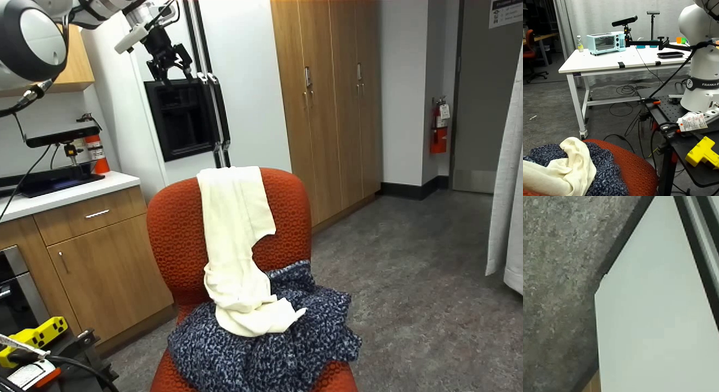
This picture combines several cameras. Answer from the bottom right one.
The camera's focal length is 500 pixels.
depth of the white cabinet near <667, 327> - 1.1 m
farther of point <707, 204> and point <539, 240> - Point <539, 240>
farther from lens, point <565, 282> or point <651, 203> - Point <565, 282>
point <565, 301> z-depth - 1.8 m
